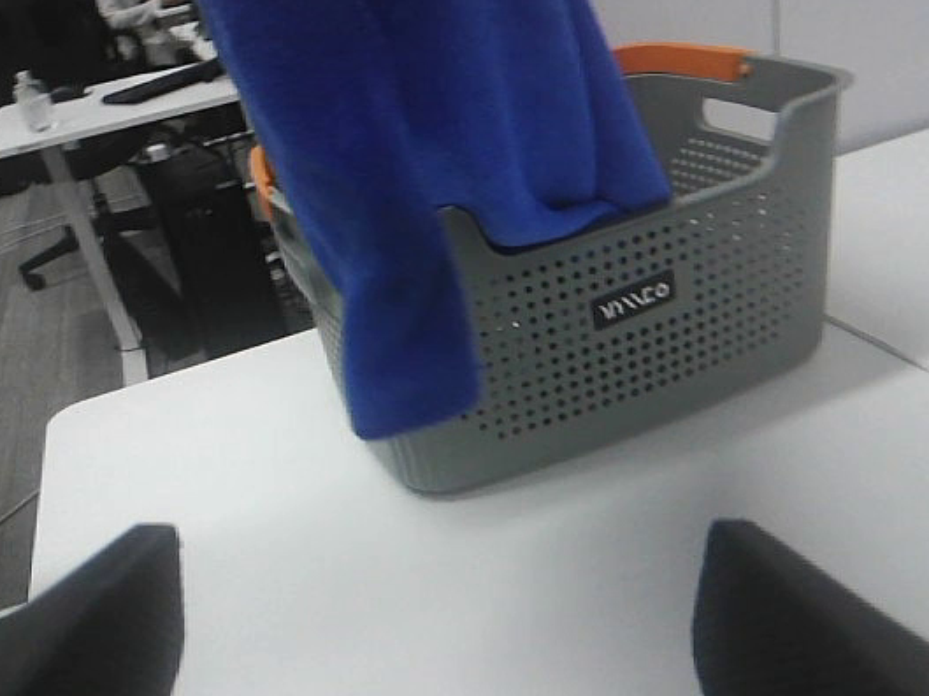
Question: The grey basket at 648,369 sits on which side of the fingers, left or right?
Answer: right

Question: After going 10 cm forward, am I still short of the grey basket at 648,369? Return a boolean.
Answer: true

